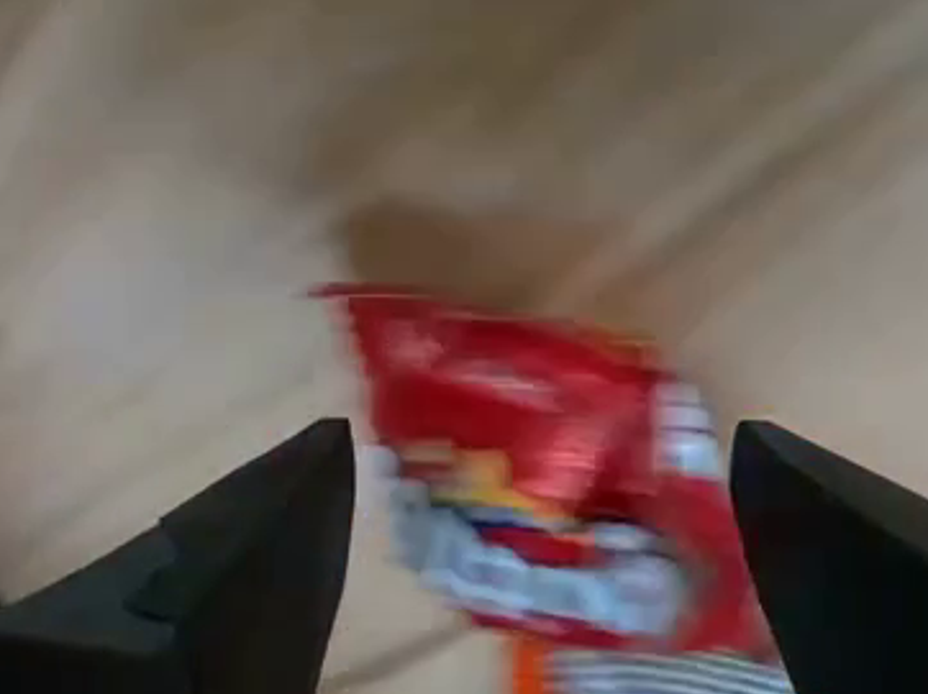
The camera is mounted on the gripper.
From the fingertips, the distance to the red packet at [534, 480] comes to 1.2 cm.
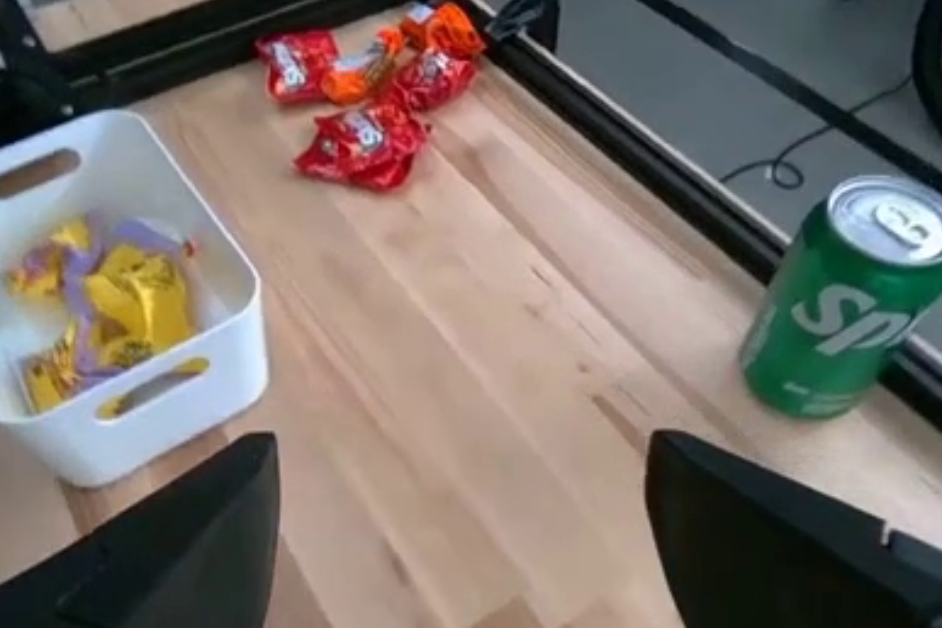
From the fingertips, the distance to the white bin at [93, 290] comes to 36.9 cm.
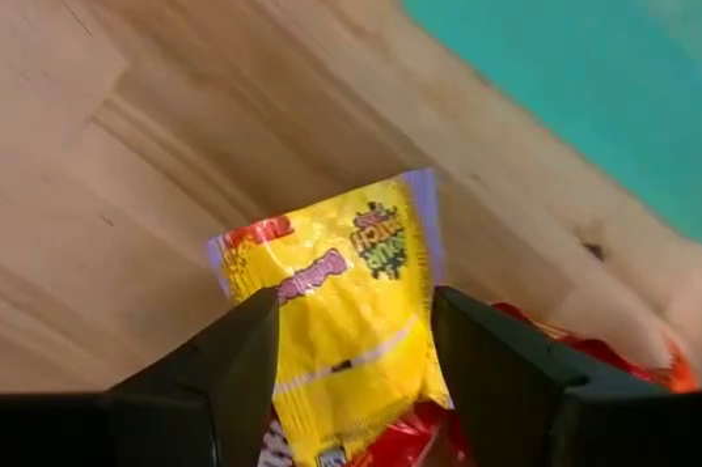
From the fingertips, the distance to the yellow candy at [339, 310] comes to 1.3 cm.
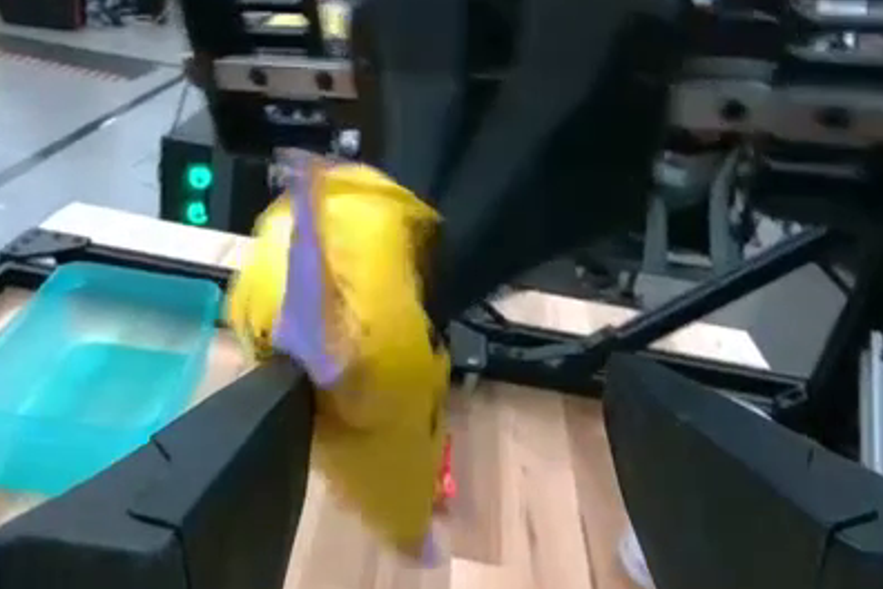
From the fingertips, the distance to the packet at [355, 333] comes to 2.0 cm.
